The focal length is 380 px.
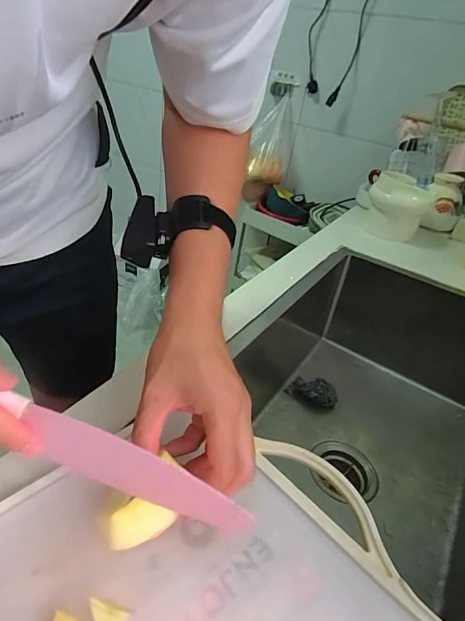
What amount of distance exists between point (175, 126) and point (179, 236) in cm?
13.0

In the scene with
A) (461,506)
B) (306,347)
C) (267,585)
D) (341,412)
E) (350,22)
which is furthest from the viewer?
(350,22)

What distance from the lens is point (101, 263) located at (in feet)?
1.774

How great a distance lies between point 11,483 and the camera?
0.299m

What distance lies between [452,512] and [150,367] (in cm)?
55.5

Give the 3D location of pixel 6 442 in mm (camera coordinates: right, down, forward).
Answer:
(-140, 82, 221)

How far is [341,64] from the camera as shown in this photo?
4.001ft

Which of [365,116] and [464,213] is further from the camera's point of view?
[365,116]

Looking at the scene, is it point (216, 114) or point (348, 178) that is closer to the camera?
point (216, 114)

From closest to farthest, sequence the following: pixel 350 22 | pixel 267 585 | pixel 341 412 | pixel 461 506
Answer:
pixel 267 585 → pixel 461 506 → pixel 341 412 → pixel 350 22

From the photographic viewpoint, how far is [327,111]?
4.343 ft

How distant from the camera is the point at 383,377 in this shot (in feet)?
2.719

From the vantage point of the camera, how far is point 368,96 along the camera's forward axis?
49.09 inches

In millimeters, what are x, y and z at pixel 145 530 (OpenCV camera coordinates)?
(-63, 156, 259)

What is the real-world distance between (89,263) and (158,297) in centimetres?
123.6

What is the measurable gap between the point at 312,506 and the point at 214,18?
0.369 meters

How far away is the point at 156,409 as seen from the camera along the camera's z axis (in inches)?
10.73

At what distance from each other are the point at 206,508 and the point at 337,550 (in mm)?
135

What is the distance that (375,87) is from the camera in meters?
1.251

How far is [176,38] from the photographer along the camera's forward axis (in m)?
0.276

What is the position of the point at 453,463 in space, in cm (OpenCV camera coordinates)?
(37.0, 26.0, 66.0)

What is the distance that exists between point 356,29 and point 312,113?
0.254 m

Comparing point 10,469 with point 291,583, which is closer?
point 291,583
